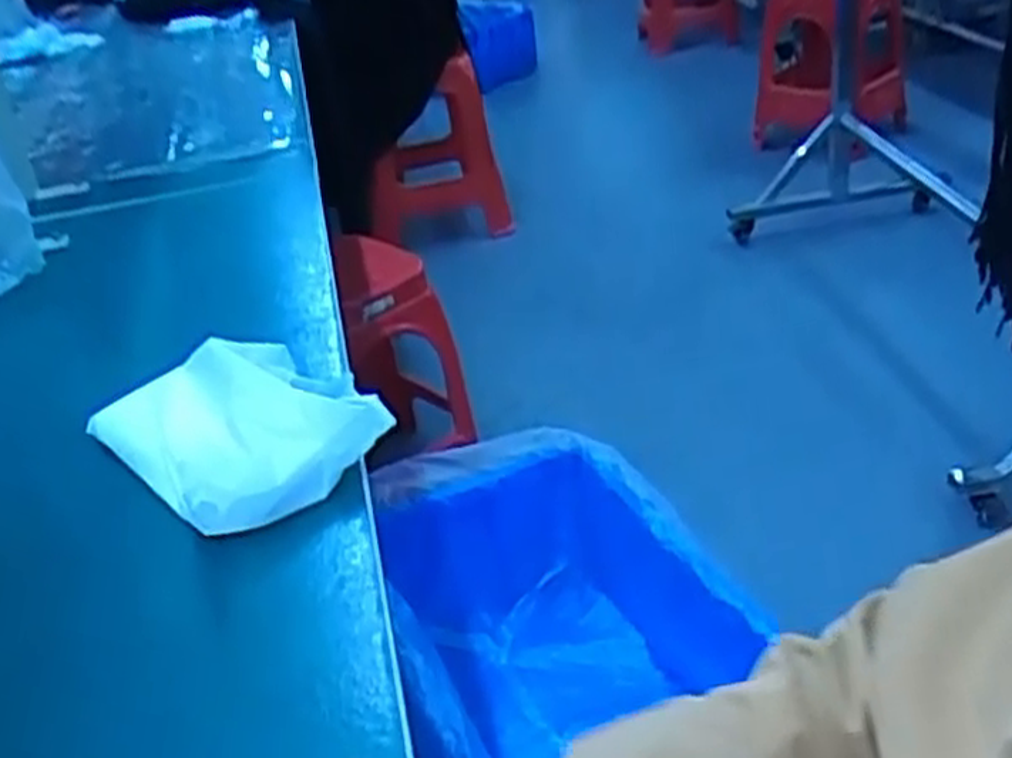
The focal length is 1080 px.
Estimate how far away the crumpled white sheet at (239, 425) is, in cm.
69.9
